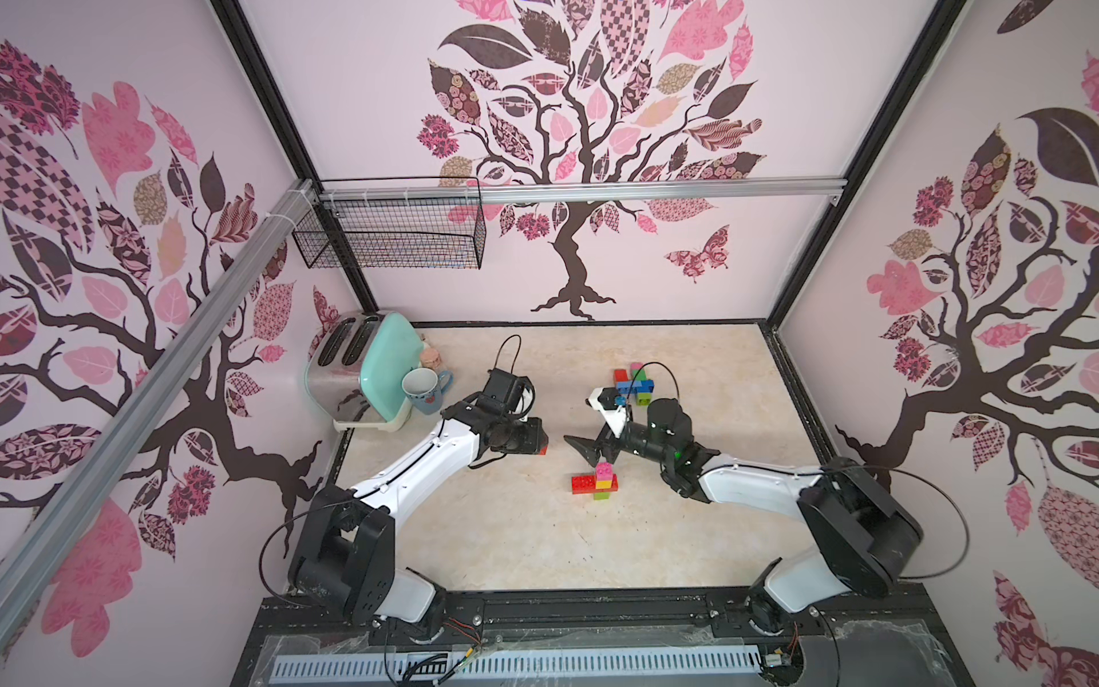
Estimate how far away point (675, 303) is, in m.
1.242
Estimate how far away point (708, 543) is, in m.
0.841
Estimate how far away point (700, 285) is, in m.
1.195
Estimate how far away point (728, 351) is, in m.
1.179
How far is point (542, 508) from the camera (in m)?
0.889
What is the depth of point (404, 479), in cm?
48.8
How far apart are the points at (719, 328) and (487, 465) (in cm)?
83.1
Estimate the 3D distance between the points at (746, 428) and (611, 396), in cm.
49.2
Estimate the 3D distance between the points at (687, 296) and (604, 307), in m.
0.245
